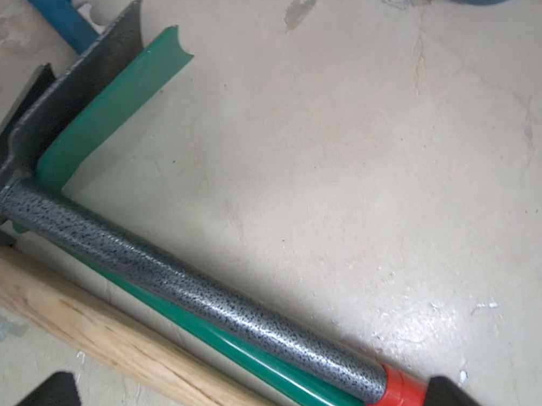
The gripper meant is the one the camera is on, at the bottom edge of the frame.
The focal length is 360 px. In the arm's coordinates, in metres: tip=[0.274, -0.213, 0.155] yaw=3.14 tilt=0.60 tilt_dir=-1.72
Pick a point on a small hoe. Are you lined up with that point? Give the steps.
Small hoe: at (190, 289)
Going straight down, the gripper lands at: (238, 314)
Gap right in the picture ≈ -0.025 m
Gap up in the picture ≈ 0.014 m
Picture right, in the arm's axes = (cos(yaw), sin(yaw)) = (cos(3.14), sin(3.14)) = (-1.000, 0.002)
Picture up, in the arm's axes = (-sin(yaw), cos(yaw)) = (-0.002, -1.000)
Move = gap right · picture right + gap up · picture up = -0.025 · (-1.000, 0.002) + 0.014 · (-0.002, -1.000) = (0.025, -0.014) m
New position = tip + move = (0.274, -0.213) + (0.025, -0.014) = (0.299, -0.227) m
Distance to move = √(0.025² + (-0.014)²) = 0.029 m
Lined up (within 0.02 m)? 0.029 ≥ 0.02, so no
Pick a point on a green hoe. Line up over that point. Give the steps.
Green hoe: at (113, 99)
Going straight down, the gripper lands at: (238, 314)
Gap right in the picture ≈ -0.067 m
Gap up in the picture ≈ 0.107 m
Picture right, in the arm's axes = (cos(yaw), sin(yaw)) = (cos(3.14), sin(3.14)) = (-1.000, 0.002)
Picture up, in the arm's axes = (-sin(yaw), cos(yaw)) = (-0.002, -1.000)
Move = gap right · picture right + gap up · picture up = -0.067 · (-1.000, 0.002) + 0.107 · (-0.002, -1.000) = (0.067, -0.107) m
New position = tip + move = (0.274, -0.213) + (0.067, -0.107) = (0.341, -0.320) m
Distance to move = √(0.067² + (-0.107)²) = 0.126 m
Lined up to begin with (within 0.02 m)? 0.126 ≥ 0.02, so no
